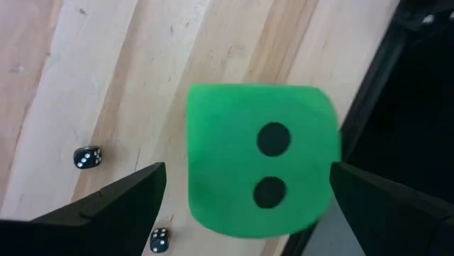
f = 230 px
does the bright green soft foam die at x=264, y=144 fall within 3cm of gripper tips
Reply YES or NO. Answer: YES.
